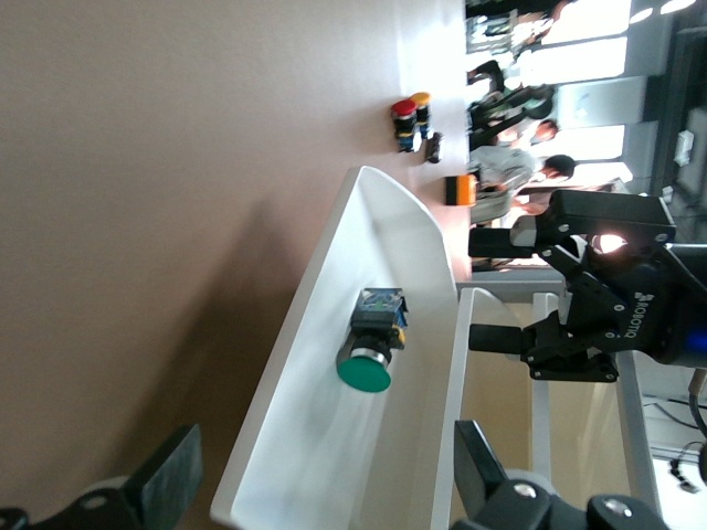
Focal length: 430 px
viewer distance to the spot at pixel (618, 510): 9.3 cm.
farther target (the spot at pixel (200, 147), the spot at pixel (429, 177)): The spot at pixel (429, 177).
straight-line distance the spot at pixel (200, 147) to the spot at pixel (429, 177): 71.7 cm.
